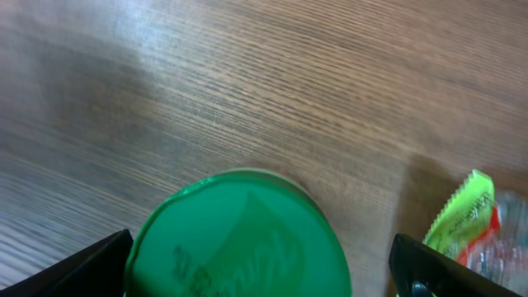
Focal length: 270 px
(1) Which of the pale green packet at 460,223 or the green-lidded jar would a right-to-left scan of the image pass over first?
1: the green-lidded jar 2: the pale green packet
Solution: 2
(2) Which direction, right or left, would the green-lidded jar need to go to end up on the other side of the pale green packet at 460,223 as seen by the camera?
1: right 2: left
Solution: 1
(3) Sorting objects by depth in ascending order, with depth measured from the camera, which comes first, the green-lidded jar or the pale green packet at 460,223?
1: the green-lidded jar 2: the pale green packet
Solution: 1
